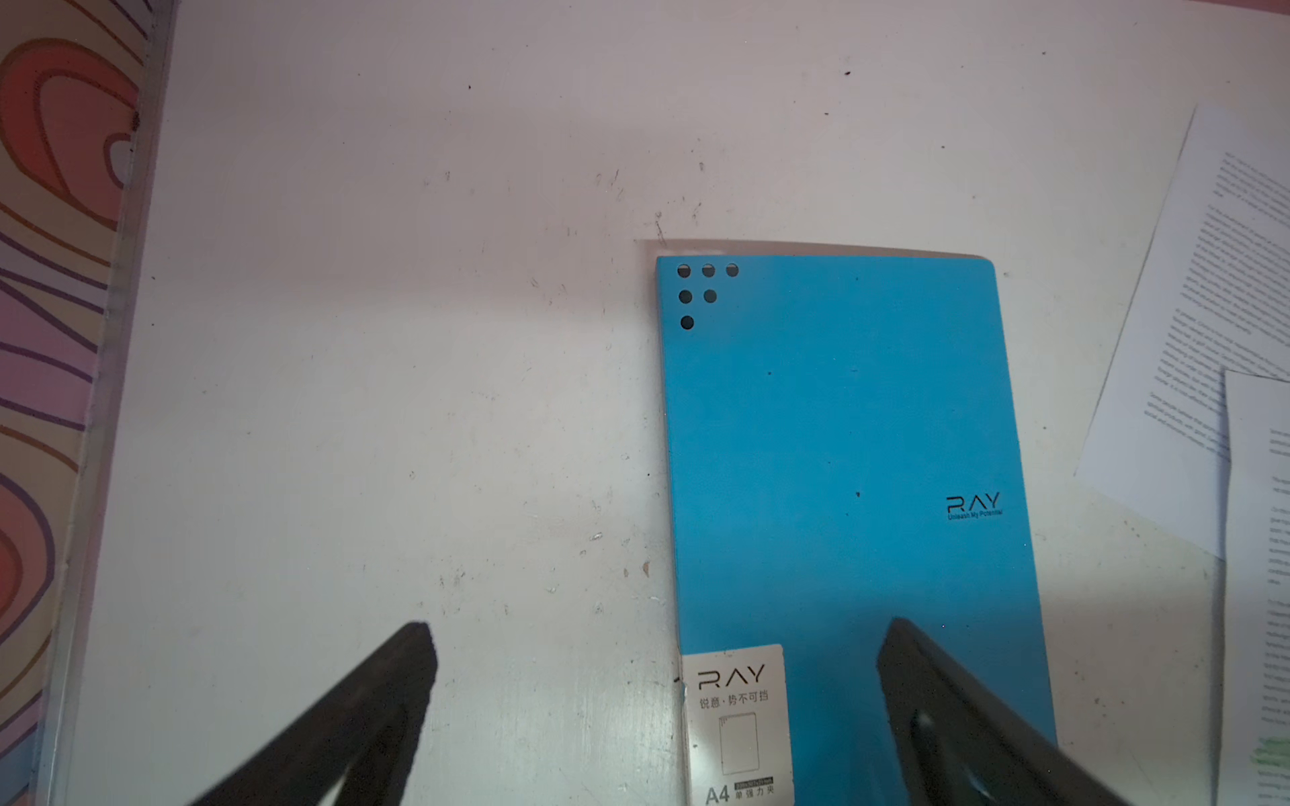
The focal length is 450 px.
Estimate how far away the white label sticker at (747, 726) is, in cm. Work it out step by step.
Actual span: about 5.7 cm
Opposite edges: (686, 730), (788, 725)
Apparent span = sqrt((788 - 686)^2 + (730 - 725)^2) = 102 px
Distance = focal length * actual span / apparent span = 450 * 5.7 / 102 = 25.1 cm
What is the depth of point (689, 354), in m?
0.27
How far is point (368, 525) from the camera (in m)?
0.26
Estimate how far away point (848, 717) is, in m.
0.26
